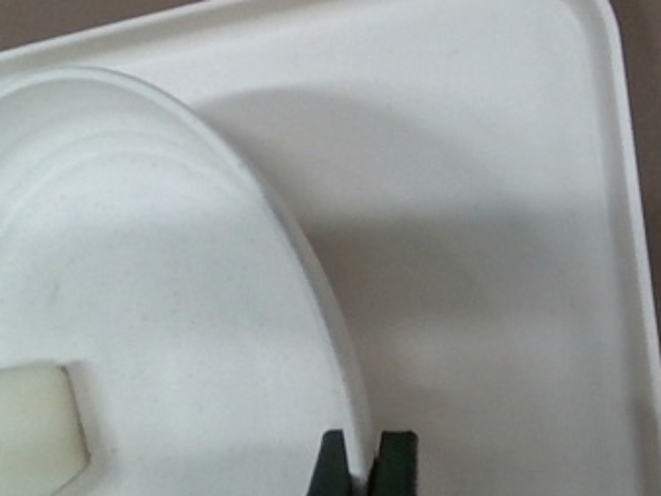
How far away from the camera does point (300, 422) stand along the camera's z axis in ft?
0.71

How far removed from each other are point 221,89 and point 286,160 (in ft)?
0.10

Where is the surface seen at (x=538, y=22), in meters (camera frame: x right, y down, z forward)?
(0.055, -0.060, 0.194)

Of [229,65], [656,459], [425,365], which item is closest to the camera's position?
[656,459]

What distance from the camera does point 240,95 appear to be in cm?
23.6

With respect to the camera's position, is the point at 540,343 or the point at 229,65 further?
the point at 229,65

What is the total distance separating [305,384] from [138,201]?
74mm

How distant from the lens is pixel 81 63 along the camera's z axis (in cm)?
26.2

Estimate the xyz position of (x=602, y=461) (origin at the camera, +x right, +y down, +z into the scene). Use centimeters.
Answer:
(7.0, 5.5, 19.3)

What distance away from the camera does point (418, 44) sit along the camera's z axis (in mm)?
209

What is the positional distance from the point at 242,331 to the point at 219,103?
2.79 inches

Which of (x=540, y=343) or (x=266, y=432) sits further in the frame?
(x=266, y=432)

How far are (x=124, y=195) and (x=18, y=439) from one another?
0.255 feet

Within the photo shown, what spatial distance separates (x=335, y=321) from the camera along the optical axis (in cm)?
19.4

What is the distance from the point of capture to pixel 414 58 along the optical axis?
210mm

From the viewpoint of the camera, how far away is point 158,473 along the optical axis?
241 millimetres

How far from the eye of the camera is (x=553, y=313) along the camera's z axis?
19.7cm

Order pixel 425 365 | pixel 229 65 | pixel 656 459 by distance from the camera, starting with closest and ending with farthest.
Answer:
pixel 656 459
pixel 425 365
pixel 229 65

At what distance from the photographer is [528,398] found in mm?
201

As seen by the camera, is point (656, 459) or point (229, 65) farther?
point (229, 65)

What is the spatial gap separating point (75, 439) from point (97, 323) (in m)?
0.04

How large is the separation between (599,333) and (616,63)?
6.9 centimetres

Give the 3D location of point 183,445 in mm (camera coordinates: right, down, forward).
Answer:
(-43, 58, 236)
